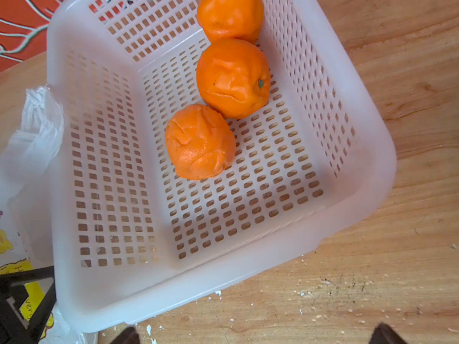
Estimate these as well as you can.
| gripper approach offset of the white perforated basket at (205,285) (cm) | 7 |
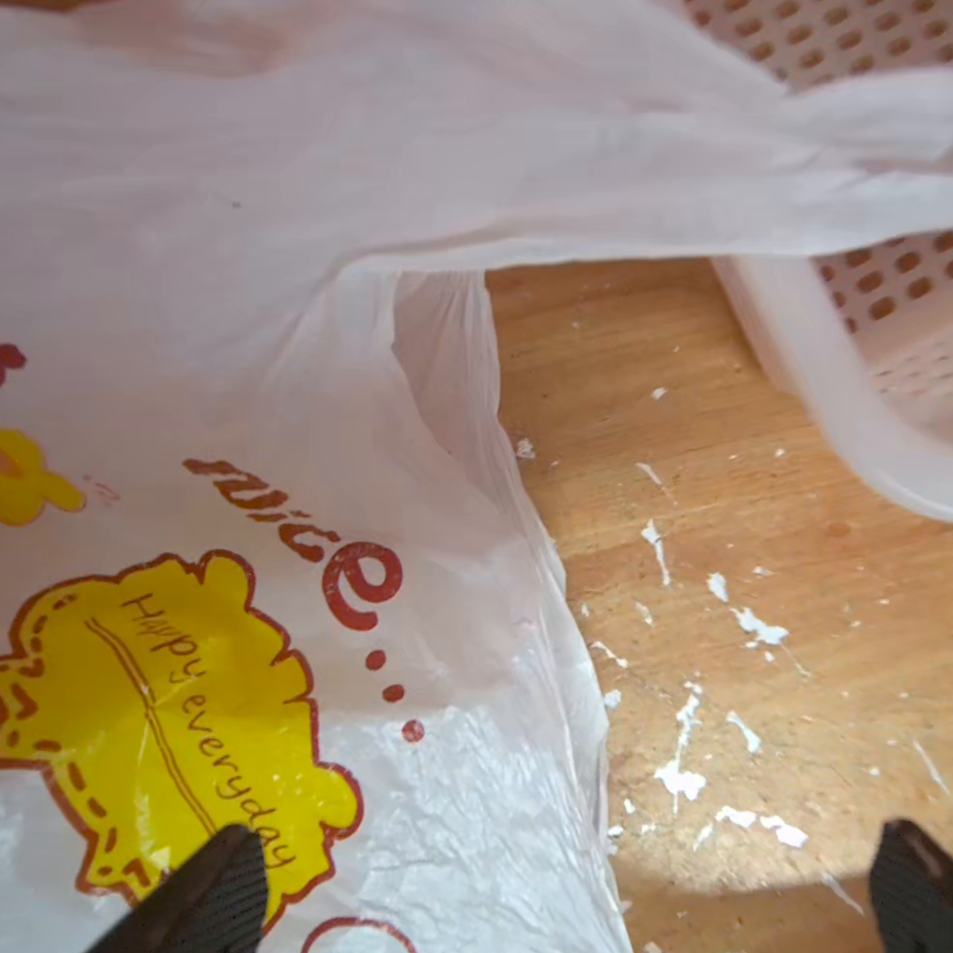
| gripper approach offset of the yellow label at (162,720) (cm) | 7 |
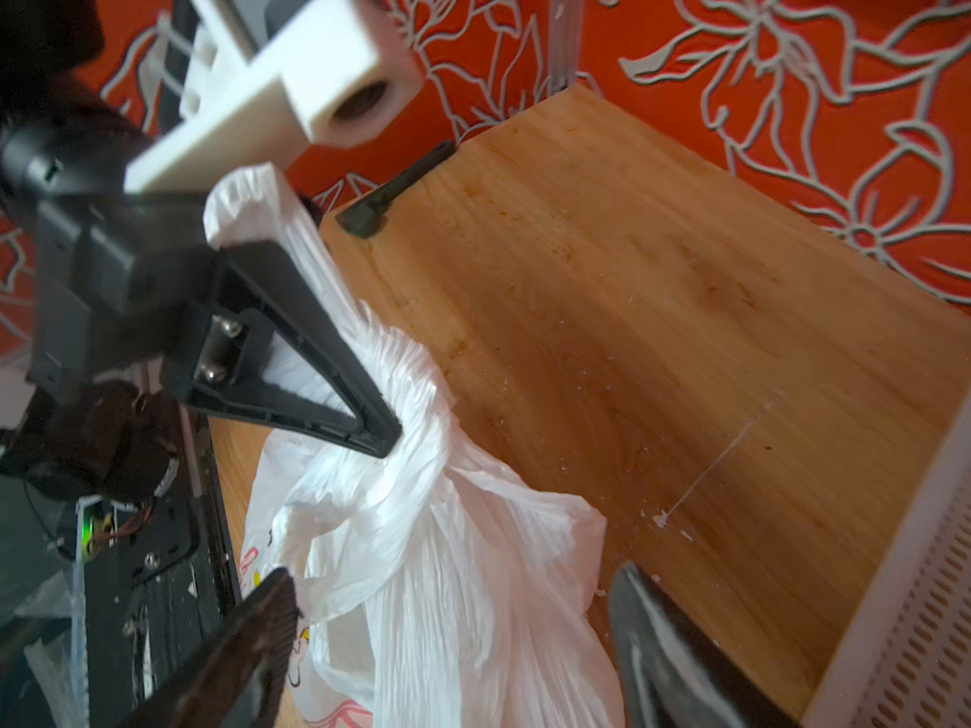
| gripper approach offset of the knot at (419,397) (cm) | 6 |
